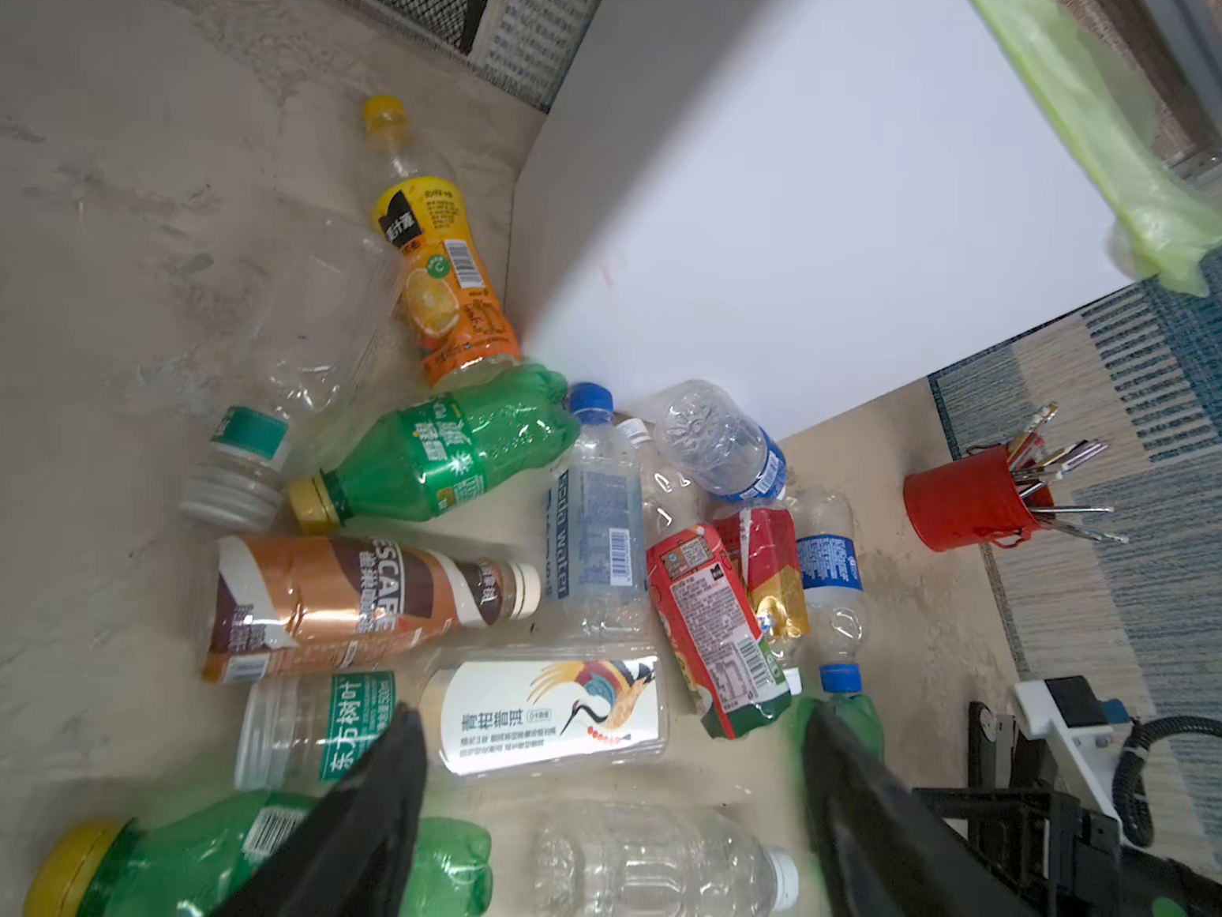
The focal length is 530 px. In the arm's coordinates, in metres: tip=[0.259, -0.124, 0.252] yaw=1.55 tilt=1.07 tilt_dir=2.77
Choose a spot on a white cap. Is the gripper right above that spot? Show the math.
White cap: pixel (788, 882)
Where the gripper would land: (356, 738)
Gap right in the picture ≈ 0.248 m
Gap up in the picture ≈ -0.072 m
Picture right, in the arm's axes = (cos(yaw), sin(yaw)) = (cos(1.55), sin(1.55)) = (0.021, 1.000)
Picture up, in the arm's axes = (-sin(yaw), cos(yaw)) = (-1.000, 0.021)
Move = gap right * picture right + gap up * picture up = 0.248 * (0.021, 1.000) + (-0.072) * (-1.000, 0.021) = (0.077, 0.246) m
Goal = tip + move = (0.259, -0.124) + (0.077, 0.246) = (0.336, 0.122) m
Length of the move = sqrt(0.077^2 + 0.246^2) = 0.258 m
Lined up (within 0.02 m)? 0.258 >= 0.02, so no
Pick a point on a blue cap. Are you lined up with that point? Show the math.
Blue cap: pixel (841, 674)
Where the gripper would land: (356, 738)
Gap right in the picture ≈ 0.338 m
Gap up in the picture ≈ 0.039 m
Picture right, in the arm's axes = (cos(yaw), sin(yaw)) = (cos(1.55), sin(1.55)) = (0.021, 1.000)
Picture up, in the arm's axes = (-sin(yaw), cos(yaw)) = (-1.000, 0.021)
Move = gap right * picture right + gap up * picture up = 0.338 * (0.021, 1.000) + 0.039 * (-1.000, 0.021) = (-0.032, 0.339) m
Goal = tip + move = (0.259, -0.124) + (-0.032, 0.339) = (0.227, 0.215) m
Length of the move = sqrt((-0.032)^2 + 0.339^2) = 0.341 m
Lined up (within 0.02 m)? 0.341 >= 0.02, so no
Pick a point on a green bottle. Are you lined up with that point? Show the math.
Green bottle: pixel (440, 451)
Where the gripper would land: (356, 738)
Gap right in the picture ≈ 0.003 m
Gap up in the picture ≈ 0.125 m
Picture right, in the arm's axes = (cos(yaw), sin(yaw)) = (cos(1.55), sin(1.55)) = (0.021, 1.000)
Picture up, in the arm's axes = (-sin(yaw), cos(yaw)) = (-1.000, 0.021)
Move = gap right * picture right + gap up * picture up = 0.003 * (0.021, 1.000) + 0.125 * (-1.000, 0.021) = (-0.125, 0.006) m
Goal = tip + move = (0.259, -0.124) + (-0.125, 0.006) = (0.134, -0.118) m
Length of the move = sqrt((-0.125)^2 + 0.006^2) = 0.125 m
Lined up (within 0.02 m)? 0.125 >= 0.02, so no
